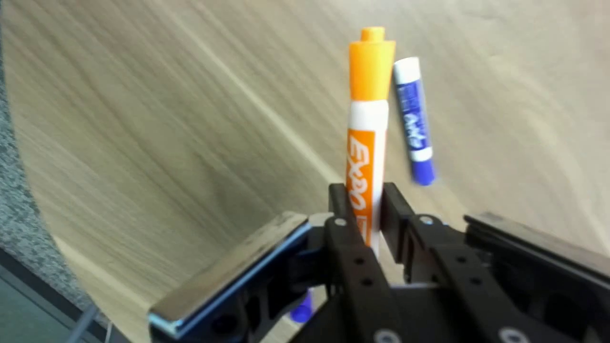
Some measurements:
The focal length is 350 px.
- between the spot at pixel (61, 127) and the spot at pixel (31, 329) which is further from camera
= spot at pixel (31, 329)
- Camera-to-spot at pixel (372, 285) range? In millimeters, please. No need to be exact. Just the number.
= 88
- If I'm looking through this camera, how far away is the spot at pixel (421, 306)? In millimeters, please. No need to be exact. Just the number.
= 89
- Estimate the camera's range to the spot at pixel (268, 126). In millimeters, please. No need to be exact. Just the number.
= 329
